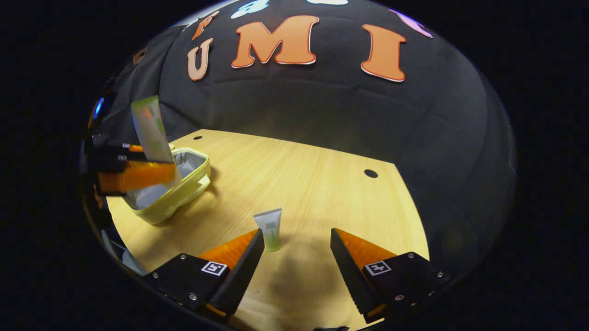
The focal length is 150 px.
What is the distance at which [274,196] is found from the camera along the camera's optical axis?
1.171 ft

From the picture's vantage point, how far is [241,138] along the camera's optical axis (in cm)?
65.7

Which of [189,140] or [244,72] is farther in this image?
[189,140]

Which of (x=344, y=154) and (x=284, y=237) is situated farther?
(x=344, y=154)

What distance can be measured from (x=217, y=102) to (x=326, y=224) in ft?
2.504

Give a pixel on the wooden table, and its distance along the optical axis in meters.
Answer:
(321, 184), 0.412 meters

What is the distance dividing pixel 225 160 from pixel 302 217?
1.156 ft

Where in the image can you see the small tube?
(270, 230)

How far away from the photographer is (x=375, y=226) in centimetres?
28.5

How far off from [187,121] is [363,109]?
3.402 ft

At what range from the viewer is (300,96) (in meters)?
0.489

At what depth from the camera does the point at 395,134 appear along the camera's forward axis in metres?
0.453

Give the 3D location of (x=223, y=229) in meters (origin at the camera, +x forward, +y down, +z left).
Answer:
(0.256, 0.141, 0.150)

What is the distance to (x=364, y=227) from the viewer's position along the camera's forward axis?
284 mm

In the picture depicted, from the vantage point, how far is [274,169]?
0.460 metres

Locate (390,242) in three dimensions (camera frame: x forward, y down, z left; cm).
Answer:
(24.0, 18.5, -21.0)

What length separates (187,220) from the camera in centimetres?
25.3

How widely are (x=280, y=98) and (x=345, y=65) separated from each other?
28.8 cm

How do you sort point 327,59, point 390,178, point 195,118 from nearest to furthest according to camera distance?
point 327,59 < point 390,178 < point 195,118
